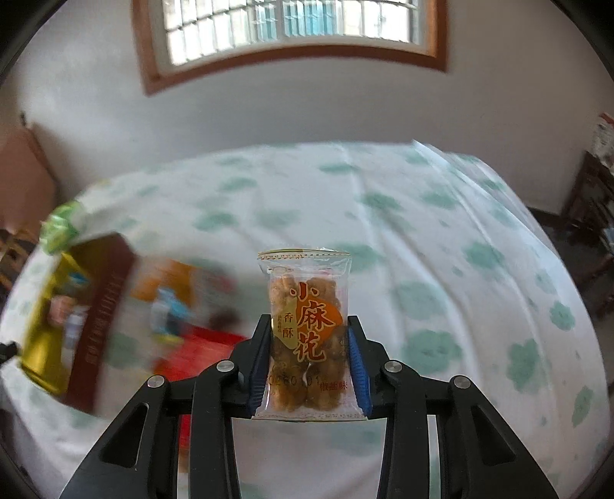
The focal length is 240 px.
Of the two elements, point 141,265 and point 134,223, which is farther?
point 134,223

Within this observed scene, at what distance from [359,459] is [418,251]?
226mm

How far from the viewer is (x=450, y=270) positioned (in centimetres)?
23.8

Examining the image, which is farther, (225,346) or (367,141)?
(367,141)

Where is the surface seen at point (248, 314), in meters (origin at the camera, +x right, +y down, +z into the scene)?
(-0.056, 0.052, 0.218)

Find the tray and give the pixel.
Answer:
(42, 329)

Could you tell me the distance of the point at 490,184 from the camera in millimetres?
372

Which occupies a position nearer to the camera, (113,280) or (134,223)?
(113,280)

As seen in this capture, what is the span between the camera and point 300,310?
11.6cm

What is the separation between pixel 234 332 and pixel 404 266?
18.8 cm

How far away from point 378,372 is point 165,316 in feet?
0.64

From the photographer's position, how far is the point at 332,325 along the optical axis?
11.1 cm

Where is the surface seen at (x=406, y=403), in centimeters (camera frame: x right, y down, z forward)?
(3.0, 4.4, 5.8)

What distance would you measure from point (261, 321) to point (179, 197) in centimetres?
37.2

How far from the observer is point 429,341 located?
0.19 meters

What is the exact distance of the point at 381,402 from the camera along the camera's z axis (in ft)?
0.21

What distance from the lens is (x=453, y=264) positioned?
24.3 cm

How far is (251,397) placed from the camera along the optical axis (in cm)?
7.1
